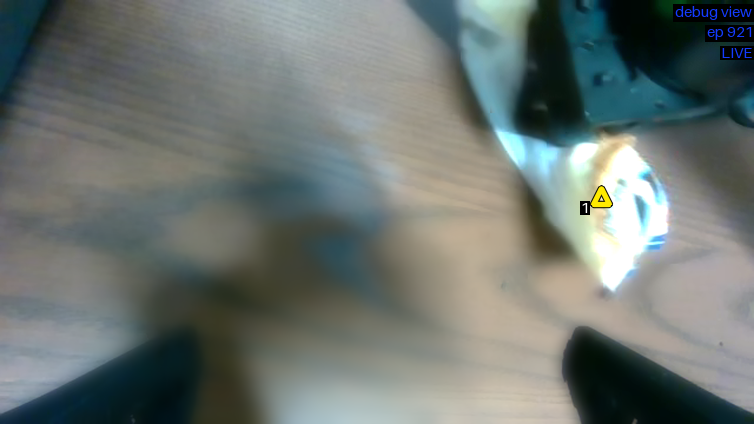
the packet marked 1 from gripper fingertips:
16.5 cm
